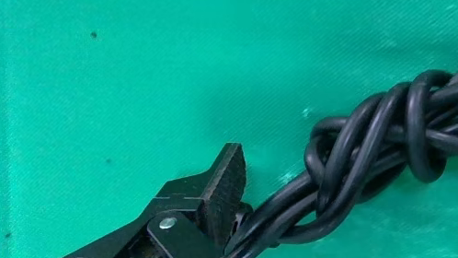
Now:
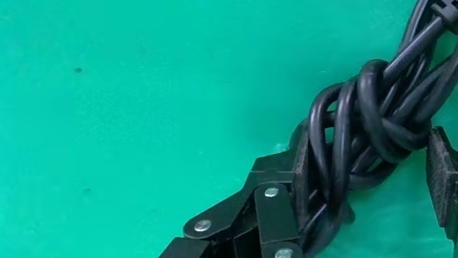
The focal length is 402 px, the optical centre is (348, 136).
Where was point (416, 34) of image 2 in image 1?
moved
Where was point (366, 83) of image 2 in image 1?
moved
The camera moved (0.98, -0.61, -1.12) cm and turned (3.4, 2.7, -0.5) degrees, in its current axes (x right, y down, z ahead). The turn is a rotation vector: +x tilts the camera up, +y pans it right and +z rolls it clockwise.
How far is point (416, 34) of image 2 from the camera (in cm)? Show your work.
In image 1: it moved, so can't triangulate
Depth: about 14.5 cm
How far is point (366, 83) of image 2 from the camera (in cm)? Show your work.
In image 1: it moved, so can't triangulate
Depth: about 14.1 cm
